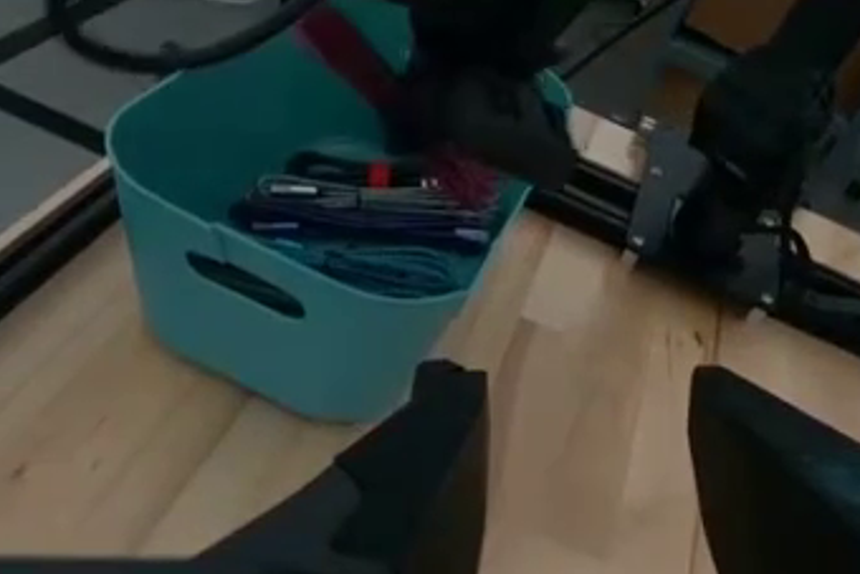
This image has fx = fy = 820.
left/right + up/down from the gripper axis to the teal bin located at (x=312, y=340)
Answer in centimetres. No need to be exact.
11 cm to the left, then 11 cm down
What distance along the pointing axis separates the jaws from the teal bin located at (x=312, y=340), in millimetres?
254 mm
